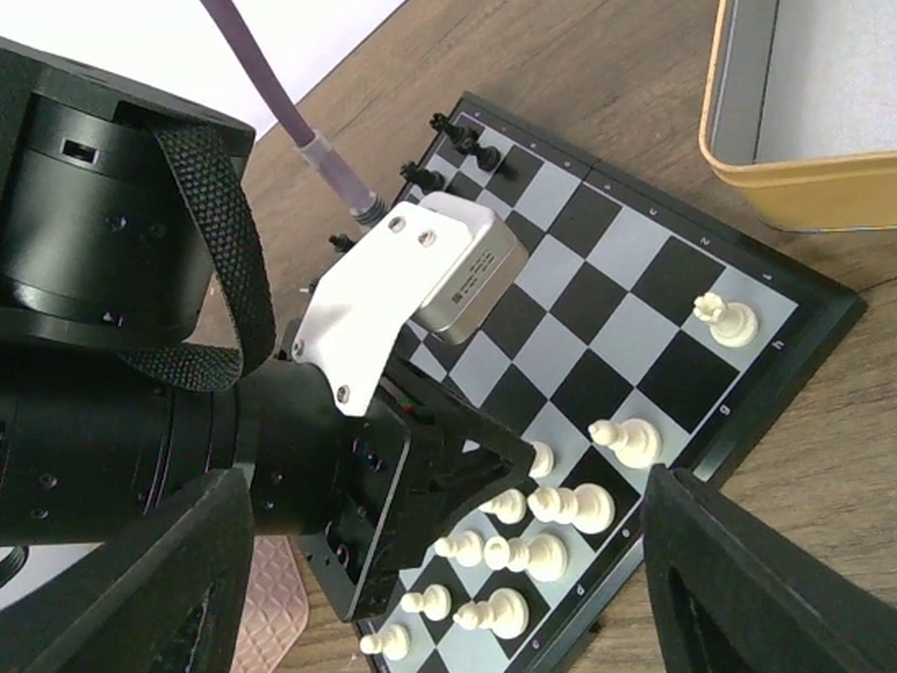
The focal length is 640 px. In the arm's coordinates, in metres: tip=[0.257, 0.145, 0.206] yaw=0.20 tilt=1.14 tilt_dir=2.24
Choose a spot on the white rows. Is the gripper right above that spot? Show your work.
White rows: pixel (570, 506)
Spot straight below the gripper: (848, 578)
Gap right in the picture ~ -0.077 m
Gap up in the picture ~ 0.027 m
Picture right, in the arm's axes = (cos(yaw), sin(yaw)) = (cos(0.20), sin(0.20)) = (0.980, 0.199)
Picture up, in the arm's axes = (-sin(yaw), cos(yaw)) = (-0.199, 0.980)
Move = gap right * picture right + gap up * picture up = -0.077 * (0.980, 0.199) + 0.027 * (-0.199, 0.980) = (-0.081, 0.011) m
Target = tip + move = (0.257, 0.145) + (-0.081, 0.011) = (0.176, 0.156) m
Distance to move = sqrt((-0.081)**2 + 0.011**2) = 0.082 m
Lined up (within 0.02 m)? 0.082 >= 0.02, so no
